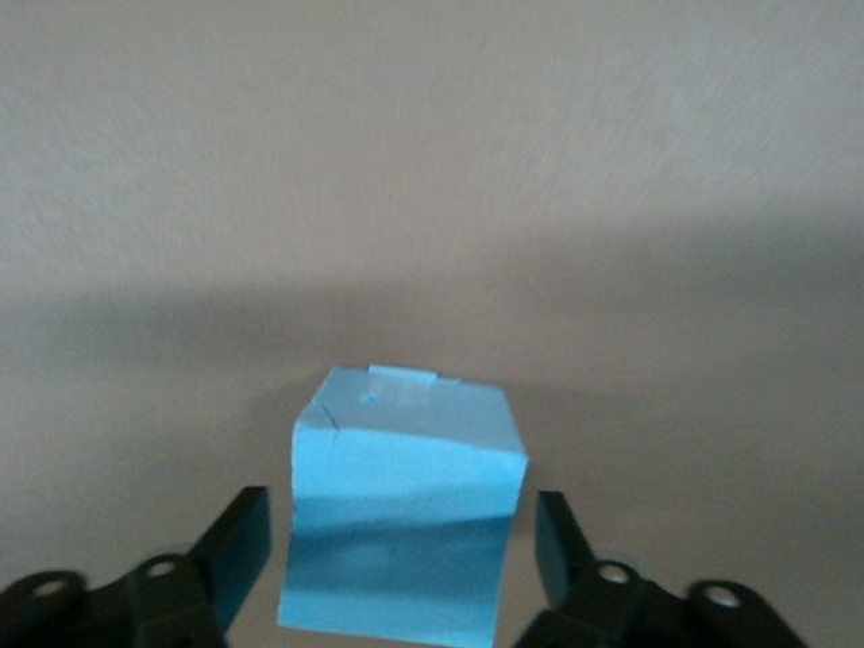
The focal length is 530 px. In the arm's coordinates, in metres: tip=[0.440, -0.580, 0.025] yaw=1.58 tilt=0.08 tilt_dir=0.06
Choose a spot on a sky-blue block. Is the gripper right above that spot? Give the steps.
Sky-blue block: at (402, 527)
Going straight down, the gripper lands at: (403, 527)
Offset right in the image ≈ 0.001 m
Offset up in the image ≈ 0.016 m
Image right, in the arm's axes = (cos(yaw), sin(yaw)) = (cos(1.58), sin(1.58)) = (-0.009, 1.000)
Image up, in the arm's axes = (-sin(yaw), cos(yaw)) = (-1.000, -0.009)
Move = offset right * image right + offset up * image up = 0.001 * (-0.009, 1.000) + 0.016 * (-1.000, -0.009) = (-0.016, 0.001) m
New position = tip + move = (0.440, -0.580) + (-0.016, 0.001) = (0.424, -0.579) m
Distance to move = sqrt((-0.016)^2 + 0.001^2) = 0.016 m
Lined up (within 0.02 m)? 0.016 < 0.02, so yes
